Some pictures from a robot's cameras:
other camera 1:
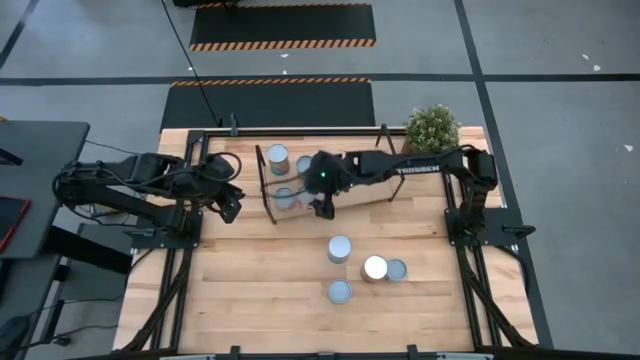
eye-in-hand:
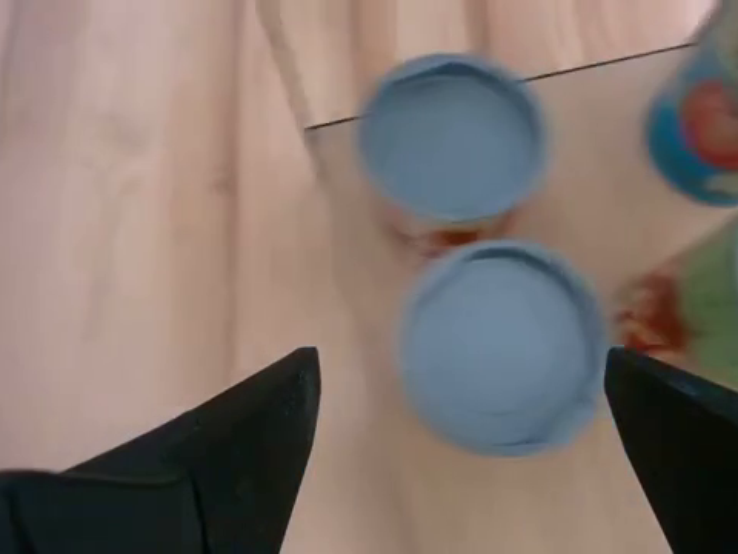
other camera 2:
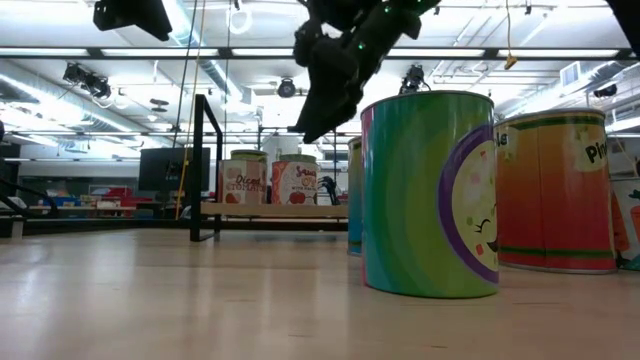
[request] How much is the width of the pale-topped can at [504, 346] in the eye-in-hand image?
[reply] 64mm
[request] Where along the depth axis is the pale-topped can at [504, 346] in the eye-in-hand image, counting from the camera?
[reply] 151mm
